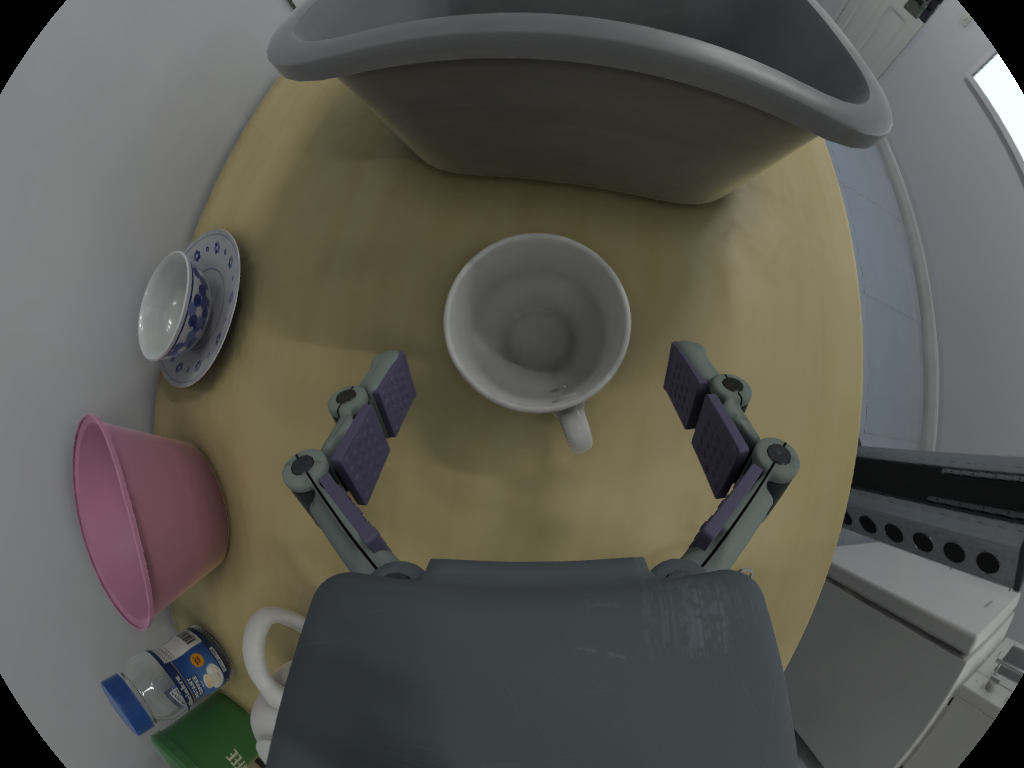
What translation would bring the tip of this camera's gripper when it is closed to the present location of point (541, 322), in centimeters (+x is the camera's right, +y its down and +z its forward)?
(0.8, -3.2, 7.6)

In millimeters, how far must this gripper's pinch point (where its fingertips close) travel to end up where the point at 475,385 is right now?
34

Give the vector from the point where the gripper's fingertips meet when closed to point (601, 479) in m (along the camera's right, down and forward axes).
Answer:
(0.046, 0.066, 0.072)

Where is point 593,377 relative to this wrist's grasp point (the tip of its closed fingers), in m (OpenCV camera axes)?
(0.031, 0.003, 0.037)

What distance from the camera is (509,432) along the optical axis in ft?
0.719

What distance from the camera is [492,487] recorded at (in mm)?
217

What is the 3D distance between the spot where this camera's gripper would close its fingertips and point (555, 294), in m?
0.083

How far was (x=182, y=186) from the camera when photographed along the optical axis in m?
0.235

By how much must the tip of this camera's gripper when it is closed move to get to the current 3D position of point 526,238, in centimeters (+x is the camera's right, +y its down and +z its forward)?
(-0.3, -6.5, 2.5)

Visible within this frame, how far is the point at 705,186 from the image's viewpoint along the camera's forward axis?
18.2cm

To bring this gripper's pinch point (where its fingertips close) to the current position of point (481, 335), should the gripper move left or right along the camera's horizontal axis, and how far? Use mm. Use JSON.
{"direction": "left", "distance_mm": 28}

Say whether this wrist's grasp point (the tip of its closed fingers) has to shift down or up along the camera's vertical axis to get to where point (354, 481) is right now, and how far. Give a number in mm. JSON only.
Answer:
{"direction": "down", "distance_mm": 35}

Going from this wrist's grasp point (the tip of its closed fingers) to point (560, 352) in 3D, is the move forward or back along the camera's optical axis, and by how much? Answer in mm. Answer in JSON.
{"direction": "forward", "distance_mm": 74}

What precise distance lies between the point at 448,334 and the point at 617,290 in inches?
3.25

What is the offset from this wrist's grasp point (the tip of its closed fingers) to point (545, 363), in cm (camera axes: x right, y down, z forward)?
(1.0, -0.6, 7.4)

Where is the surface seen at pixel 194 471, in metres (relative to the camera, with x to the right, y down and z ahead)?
(-0.271, 0.075, 0.210)

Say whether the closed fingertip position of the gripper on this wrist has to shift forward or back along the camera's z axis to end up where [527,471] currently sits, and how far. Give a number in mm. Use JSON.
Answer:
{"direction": "forward", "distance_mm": 77}

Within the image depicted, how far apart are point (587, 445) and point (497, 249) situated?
0.345ft

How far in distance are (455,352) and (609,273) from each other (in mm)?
82

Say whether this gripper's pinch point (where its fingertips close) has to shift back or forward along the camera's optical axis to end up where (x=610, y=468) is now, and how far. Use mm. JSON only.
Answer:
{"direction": "forward", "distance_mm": 72}
